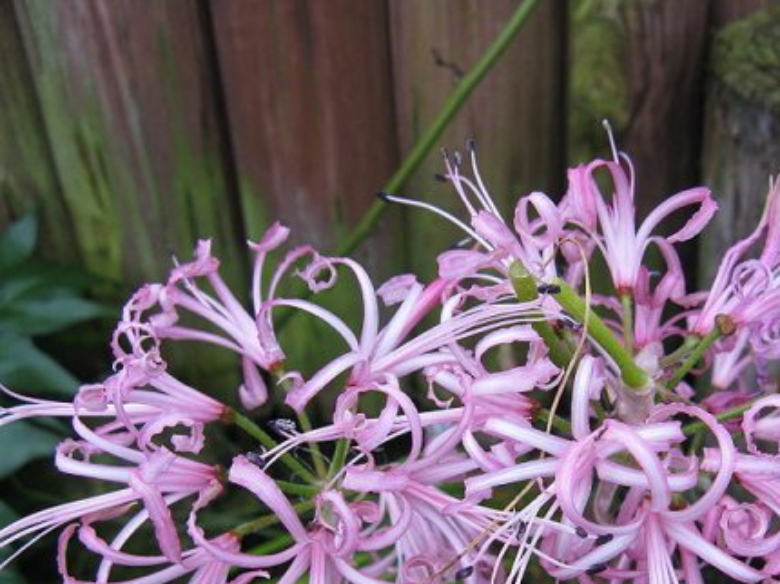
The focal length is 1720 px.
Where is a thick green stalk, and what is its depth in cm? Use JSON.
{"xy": [603, 338], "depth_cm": 60.9}
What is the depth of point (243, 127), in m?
0.959
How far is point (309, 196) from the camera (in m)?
0.982
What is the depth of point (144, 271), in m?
0.998
